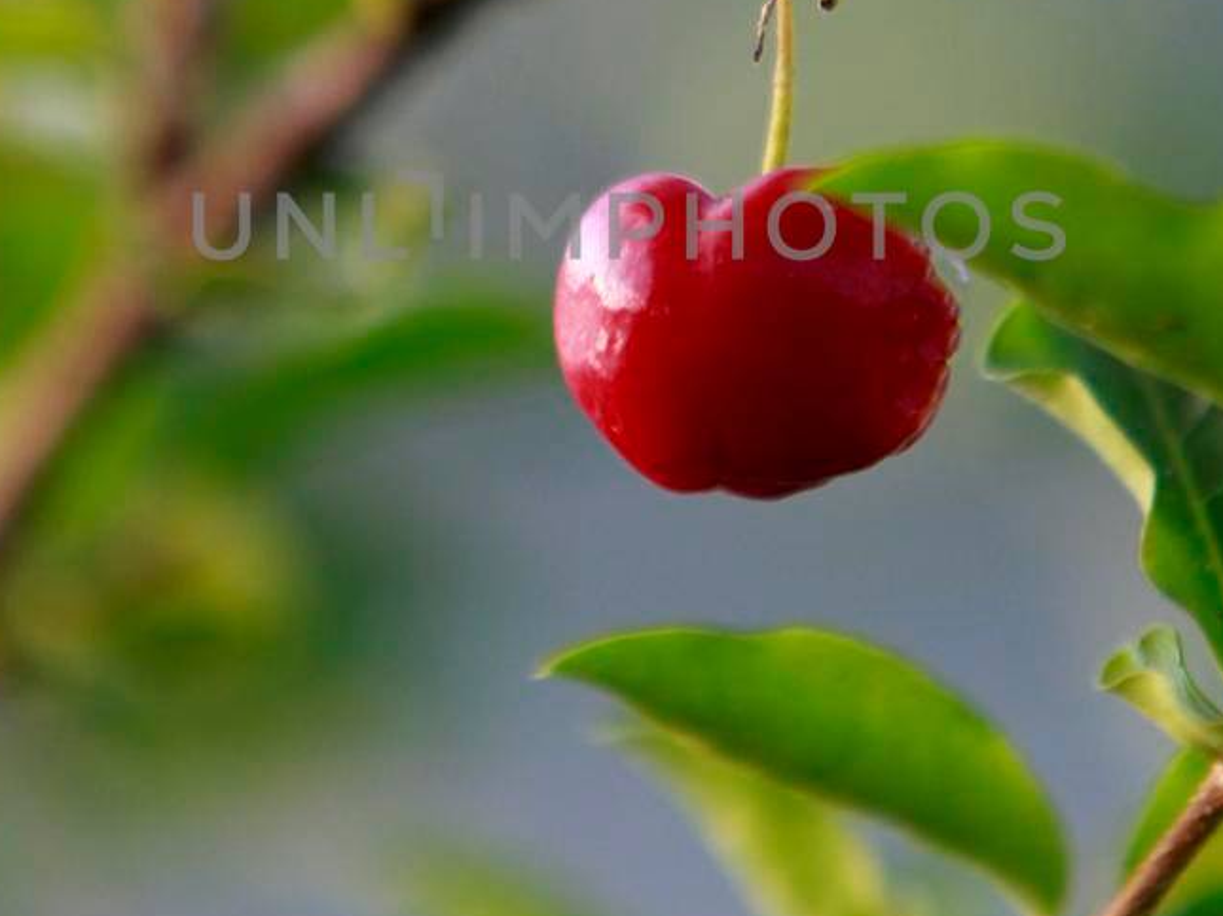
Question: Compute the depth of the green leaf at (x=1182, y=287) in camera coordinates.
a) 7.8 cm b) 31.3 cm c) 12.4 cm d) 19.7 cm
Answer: d) 19.7 cm

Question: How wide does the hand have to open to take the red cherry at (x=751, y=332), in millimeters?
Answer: 20 mm

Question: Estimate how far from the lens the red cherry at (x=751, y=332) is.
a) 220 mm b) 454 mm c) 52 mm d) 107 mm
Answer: a) 220 mm

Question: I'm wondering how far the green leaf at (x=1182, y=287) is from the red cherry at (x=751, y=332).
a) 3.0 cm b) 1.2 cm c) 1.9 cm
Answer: a) 3.0 cm

